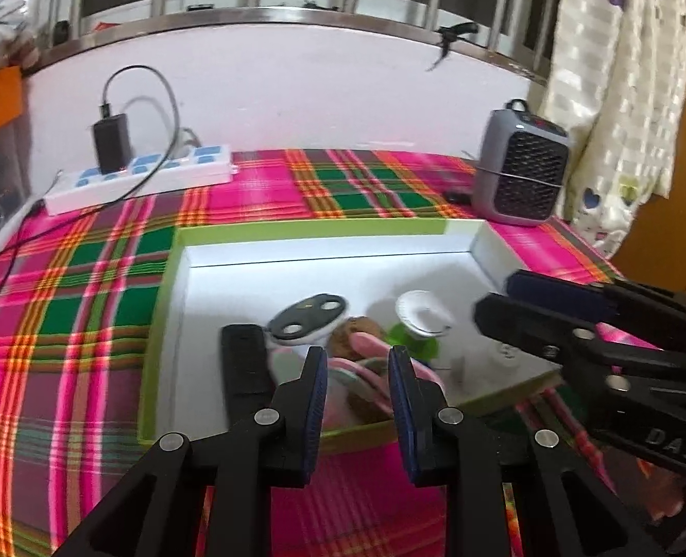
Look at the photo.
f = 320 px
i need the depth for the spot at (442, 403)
about 8.4 cm
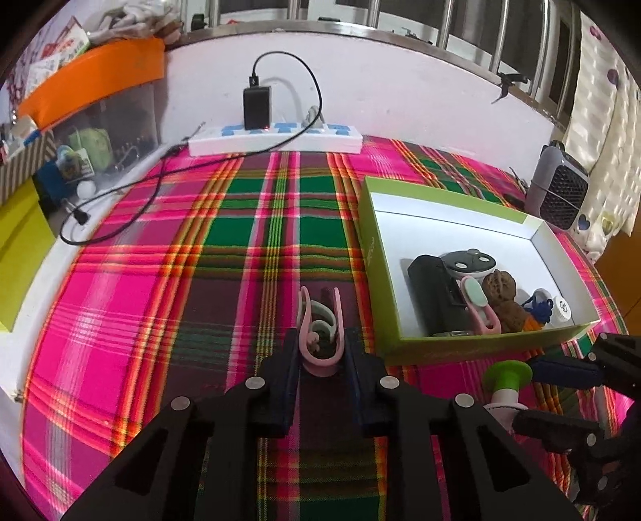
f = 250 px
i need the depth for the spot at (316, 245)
about 18.6 cm
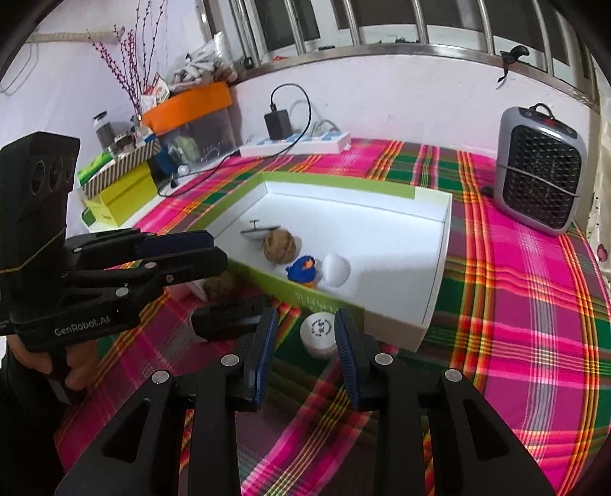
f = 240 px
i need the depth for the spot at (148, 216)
about 40.0 cm
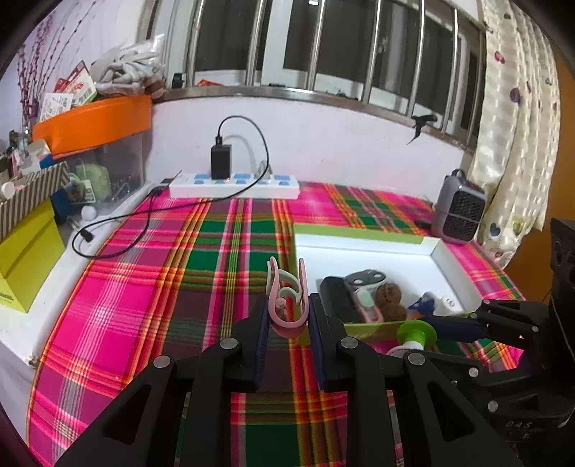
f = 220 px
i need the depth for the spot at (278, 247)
about 29.1 cm
